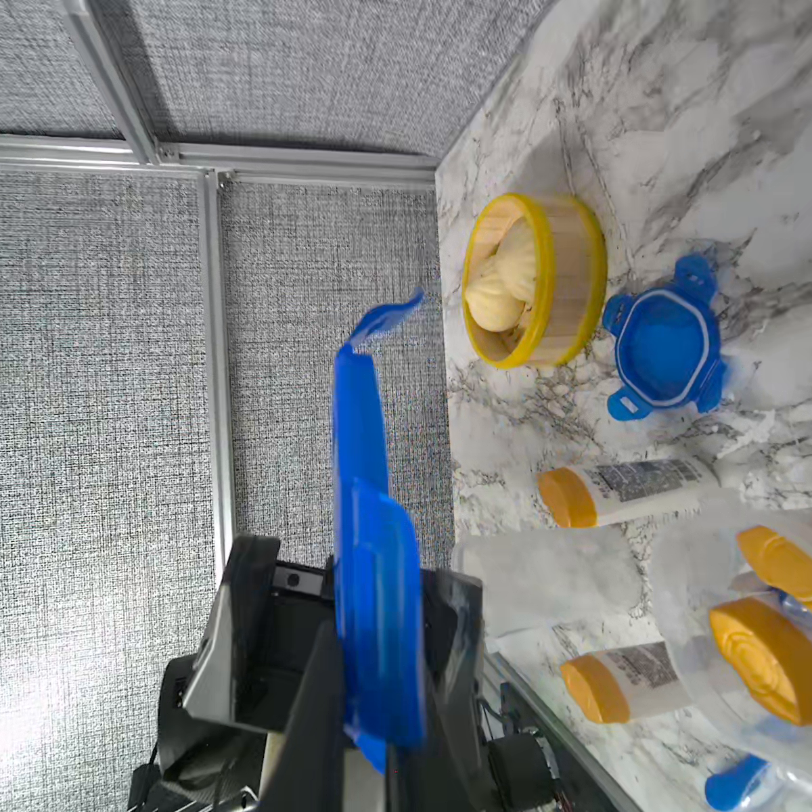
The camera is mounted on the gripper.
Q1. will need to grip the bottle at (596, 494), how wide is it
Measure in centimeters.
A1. 3.6

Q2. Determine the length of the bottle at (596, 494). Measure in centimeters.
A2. 12.0

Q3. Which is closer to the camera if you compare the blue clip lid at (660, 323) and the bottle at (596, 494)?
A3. bottle

